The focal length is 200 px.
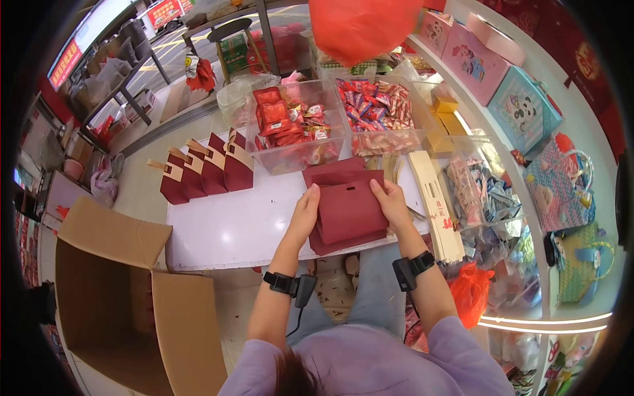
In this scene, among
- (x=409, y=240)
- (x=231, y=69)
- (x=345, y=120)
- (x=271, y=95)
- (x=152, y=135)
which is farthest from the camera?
(x=231, y=69)

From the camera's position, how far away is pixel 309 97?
3.733ft

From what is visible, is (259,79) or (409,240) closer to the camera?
(409,240)

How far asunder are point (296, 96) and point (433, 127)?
81.4cm

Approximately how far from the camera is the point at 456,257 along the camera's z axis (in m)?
0.46

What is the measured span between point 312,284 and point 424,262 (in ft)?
0.75

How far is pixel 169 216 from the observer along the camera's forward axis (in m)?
0.55

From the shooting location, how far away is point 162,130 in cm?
143.0

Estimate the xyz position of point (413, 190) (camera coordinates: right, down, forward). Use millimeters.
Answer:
(268, -27, 565)

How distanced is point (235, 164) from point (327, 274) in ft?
2.21

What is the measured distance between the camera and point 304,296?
0.36 metres

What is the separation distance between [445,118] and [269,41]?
1.24m

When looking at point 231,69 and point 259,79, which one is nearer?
point 259,79

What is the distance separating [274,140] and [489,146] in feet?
2.68

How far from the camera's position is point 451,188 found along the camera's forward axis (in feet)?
1.80

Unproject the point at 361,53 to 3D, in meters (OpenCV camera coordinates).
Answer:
(0.158, -0.609, 0.675)

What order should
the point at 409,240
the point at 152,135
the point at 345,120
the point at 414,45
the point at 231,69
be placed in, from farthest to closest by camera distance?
the point at 231,69
the point at 152,135
the point at 414,45
the point at 345,120
the point at 409,240

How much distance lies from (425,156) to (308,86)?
2.727ft

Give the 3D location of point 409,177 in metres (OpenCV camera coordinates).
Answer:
(0.261, -0.067, 0.578)

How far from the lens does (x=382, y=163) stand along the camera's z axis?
0.57m

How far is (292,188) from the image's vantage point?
576 millimetres

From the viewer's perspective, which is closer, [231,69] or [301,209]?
[301,209]

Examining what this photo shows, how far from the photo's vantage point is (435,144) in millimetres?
540
